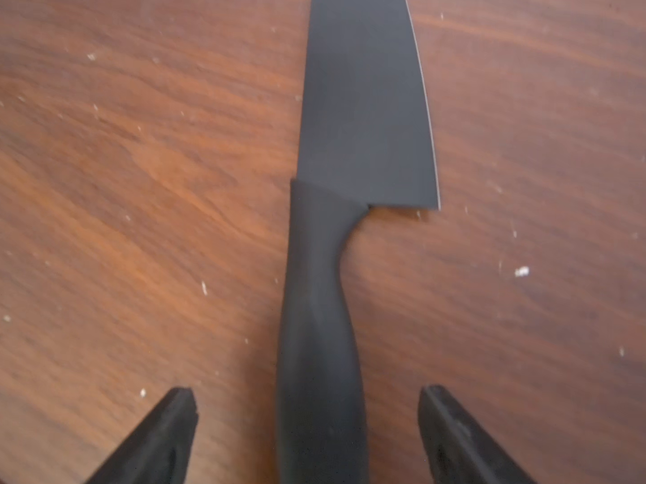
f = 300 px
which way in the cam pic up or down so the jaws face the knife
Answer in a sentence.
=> Go up to aim at the knife.
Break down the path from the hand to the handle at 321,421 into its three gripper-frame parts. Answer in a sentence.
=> The move is 0.4 in to the right, 0.4 in down and 0.1 in back.
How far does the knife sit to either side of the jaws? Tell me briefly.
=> About 1.5 in to the right, I think.
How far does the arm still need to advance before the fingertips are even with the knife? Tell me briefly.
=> 3.7 in in the pointing direction.
